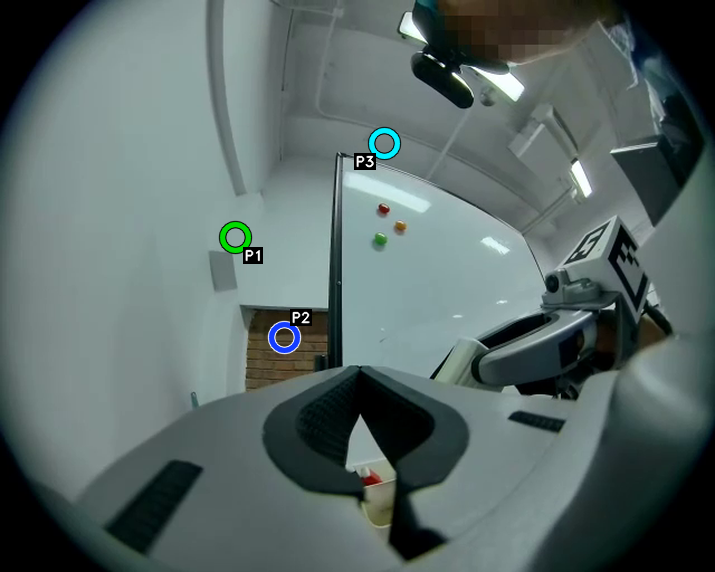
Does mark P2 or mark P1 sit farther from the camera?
mark P2
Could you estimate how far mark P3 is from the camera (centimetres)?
147.1cm
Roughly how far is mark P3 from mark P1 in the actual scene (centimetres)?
171.7cm
